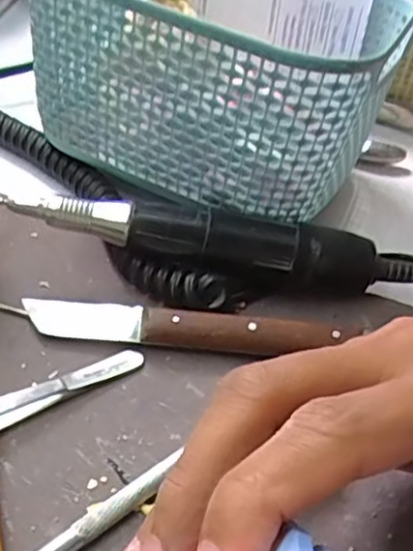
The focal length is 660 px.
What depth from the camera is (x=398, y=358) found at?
0.164 meters

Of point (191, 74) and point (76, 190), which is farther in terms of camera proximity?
point (76, 190)

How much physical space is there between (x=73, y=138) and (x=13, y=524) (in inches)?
7.41

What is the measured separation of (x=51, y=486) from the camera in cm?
22.7

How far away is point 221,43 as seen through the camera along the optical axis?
0.266 meters

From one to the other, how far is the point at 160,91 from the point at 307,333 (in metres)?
0.117

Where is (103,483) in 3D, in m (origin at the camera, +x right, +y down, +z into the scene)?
(-0.037, 0.076, 0.229)

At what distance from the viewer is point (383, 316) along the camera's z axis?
0.302 m

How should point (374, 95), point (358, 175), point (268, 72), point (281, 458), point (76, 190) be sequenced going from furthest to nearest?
1. point (358, 175)
2. point (76, 190)
3. point (374, 95)
4. point (268, 72)
5. point (281, 458)

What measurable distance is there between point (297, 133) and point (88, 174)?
0.369 feet

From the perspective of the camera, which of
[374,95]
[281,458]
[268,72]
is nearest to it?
[281,458]

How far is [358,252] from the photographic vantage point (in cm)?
30.1

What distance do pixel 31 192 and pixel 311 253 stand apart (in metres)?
0.157

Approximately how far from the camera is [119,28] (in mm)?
284

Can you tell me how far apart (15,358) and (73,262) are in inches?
2.38

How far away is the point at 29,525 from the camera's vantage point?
0.215 m

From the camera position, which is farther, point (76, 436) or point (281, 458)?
point (76, 436)

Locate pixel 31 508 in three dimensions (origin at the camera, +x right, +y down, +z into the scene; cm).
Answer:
(-6.2, 8.2, 22.0)

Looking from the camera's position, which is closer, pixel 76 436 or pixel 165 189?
pixel 76 436

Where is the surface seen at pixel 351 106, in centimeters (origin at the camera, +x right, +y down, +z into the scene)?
(5.6, -6.4, 27.7)

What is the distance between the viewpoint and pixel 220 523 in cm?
12.4

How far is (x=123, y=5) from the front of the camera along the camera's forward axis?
278mm
